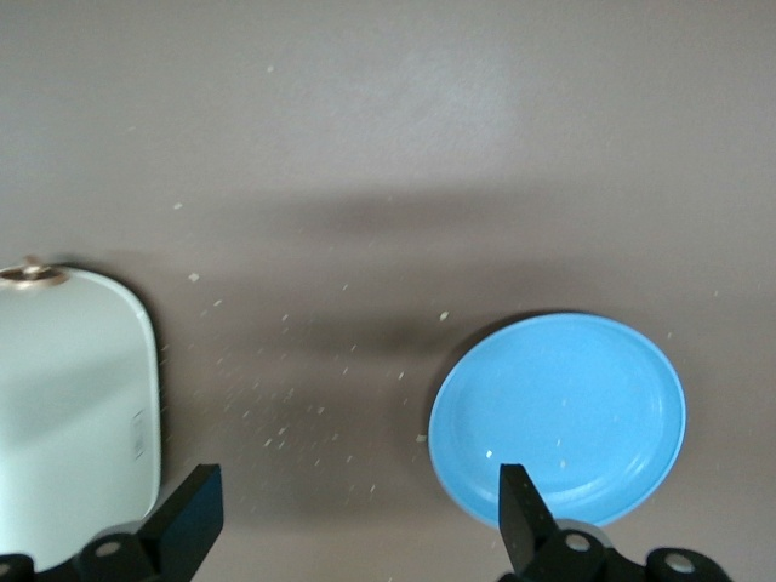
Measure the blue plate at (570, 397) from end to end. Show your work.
Actual span: about 19.7 cm
Edge pixels: (430, 420), (685, 417)
Apparent span = sqrt((685 - 430)^2 + (420 - 417)^2) = 255 px
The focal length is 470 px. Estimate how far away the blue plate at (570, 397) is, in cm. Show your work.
Depth = focal length * actual span / apparent span = 470 * 19.7 / 255 = 36.3 cm
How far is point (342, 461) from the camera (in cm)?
40.8
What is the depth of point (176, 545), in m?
0.119
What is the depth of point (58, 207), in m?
0.351
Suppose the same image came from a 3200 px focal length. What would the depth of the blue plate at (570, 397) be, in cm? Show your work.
Depth = focal length * actual span / apparent span = 3200 * 19.7 / 255 = 247.2 cm
